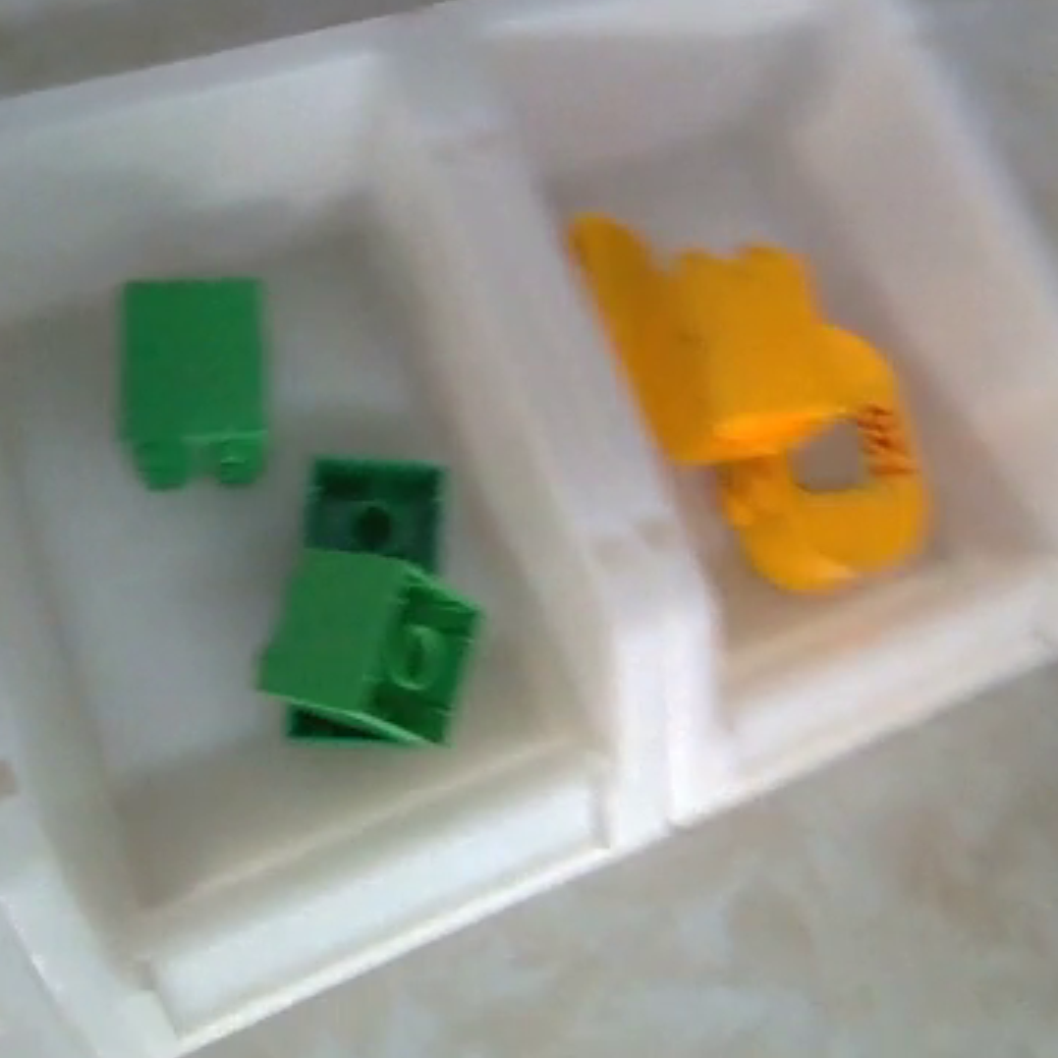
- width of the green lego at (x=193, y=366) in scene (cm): 3
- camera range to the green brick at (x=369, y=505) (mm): 267
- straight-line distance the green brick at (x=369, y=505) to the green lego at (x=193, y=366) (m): 0.05
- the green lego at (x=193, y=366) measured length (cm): 4
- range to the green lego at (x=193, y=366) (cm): 26
